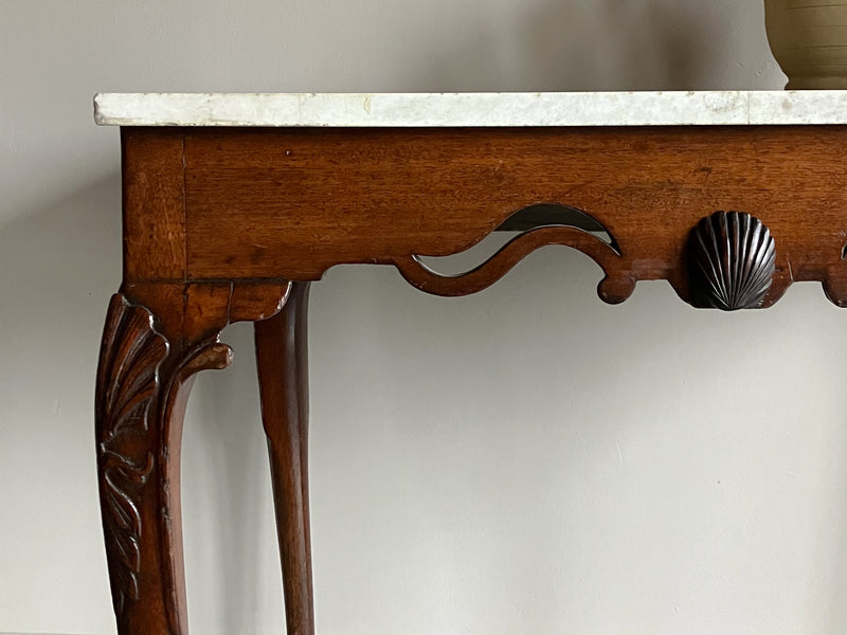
Query: Can you tell how far the carved shell ornament seen at column 731, row 261 is from the camera?
Result: 137 centimeters
Query: Can you tell how far the carved leaf detail seen at column 126, row 434 is from the camera?
Result: 140 centimeters
Query: Can you tell how far the spot at column 781, row 255 is from the camera?
Result: 140 centimeters
